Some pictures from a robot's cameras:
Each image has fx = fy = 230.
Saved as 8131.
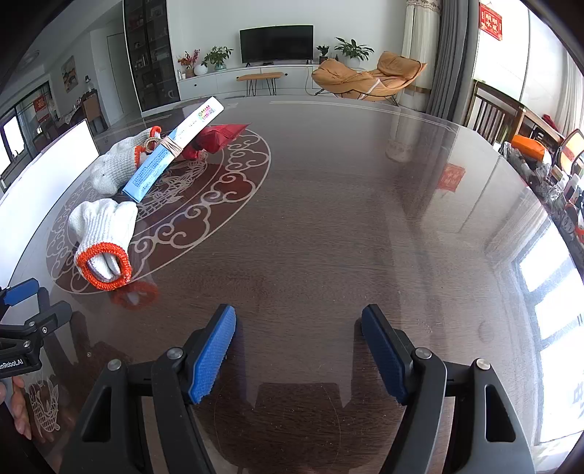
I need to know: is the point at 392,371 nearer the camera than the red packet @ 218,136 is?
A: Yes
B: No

A

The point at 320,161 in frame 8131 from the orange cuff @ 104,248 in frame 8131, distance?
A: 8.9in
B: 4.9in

A

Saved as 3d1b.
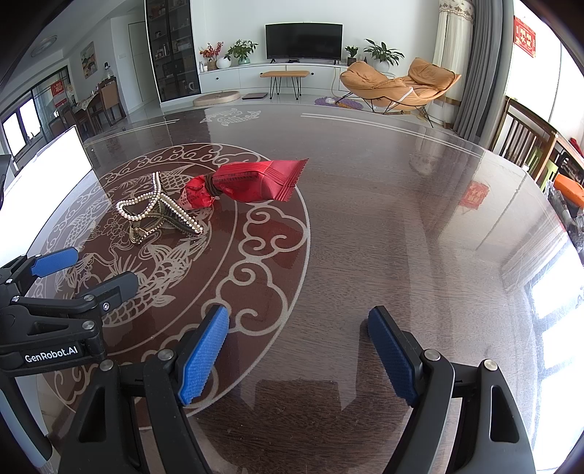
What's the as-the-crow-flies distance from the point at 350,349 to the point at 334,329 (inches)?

0.5in

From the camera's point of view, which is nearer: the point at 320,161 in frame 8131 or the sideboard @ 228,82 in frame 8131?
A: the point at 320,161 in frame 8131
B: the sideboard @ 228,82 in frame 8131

A

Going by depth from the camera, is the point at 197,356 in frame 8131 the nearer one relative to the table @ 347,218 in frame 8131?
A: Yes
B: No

A

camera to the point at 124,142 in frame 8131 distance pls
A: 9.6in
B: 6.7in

A

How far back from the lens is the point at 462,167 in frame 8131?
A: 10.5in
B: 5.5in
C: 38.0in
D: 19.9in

A

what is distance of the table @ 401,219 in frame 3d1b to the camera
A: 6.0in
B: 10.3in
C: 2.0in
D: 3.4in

A

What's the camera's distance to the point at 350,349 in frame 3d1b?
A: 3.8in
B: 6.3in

A

